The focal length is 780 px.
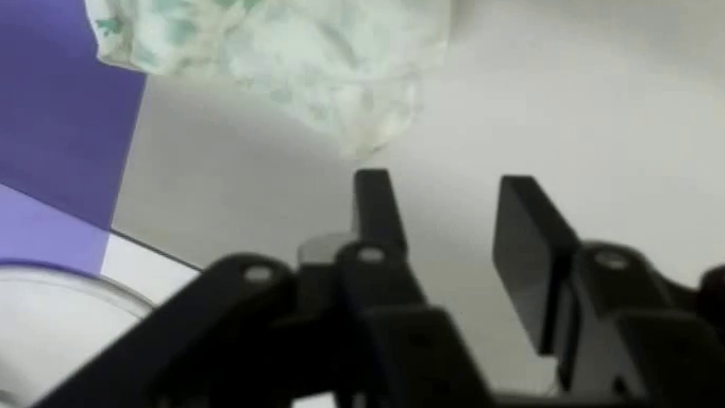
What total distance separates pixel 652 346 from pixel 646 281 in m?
0.027

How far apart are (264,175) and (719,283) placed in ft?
1.041

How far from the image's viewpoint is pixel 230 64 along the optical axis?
15.31 inches

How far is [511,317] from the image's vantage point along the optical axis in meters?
0.509

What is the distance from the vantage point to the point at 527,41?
0.419 metres

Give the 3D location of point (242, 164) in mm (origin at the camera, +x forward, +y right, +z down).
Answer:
(417, -65, -22)

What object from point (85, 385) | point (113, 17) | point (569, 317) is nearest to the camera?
point (85, 385)

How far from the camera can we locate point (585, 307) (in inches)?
4.99

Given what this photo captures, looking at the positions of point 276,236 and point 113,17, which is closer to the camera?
point 113,17

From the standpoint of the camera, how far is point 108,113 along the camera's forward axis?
0.387 metres

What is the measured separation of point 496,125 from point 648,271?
0.316 m

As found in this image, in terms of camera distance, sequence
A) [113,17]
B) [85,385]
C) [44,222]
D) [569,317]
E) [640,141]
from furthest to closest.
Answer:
[640,141] > [44,222] > [113,17] > [569,317] > [85,385]

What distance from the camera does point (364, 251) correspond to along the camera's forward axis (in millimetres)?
131

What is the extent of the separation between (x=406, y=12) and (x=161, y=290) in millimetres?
206

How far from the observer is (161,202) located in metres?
0.417

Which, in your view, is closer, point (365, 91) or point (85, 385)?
point (85, 385)

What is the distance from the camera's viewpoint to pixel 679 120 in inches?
18.25

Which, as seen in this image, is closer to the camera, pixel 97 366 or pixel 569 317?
pixel 97 366

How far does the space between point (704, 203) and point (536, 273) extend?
38.8 cm

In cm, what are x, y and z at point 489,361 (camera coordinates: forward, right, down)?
(52.3, 8.1, 10.1)

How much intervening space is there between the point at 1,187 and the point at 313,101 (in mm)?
168

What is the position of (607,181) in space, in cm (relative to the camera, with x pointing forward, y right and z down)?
(47.3, 14.4, -1.4)

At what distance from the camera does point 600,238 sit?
494 millimetres
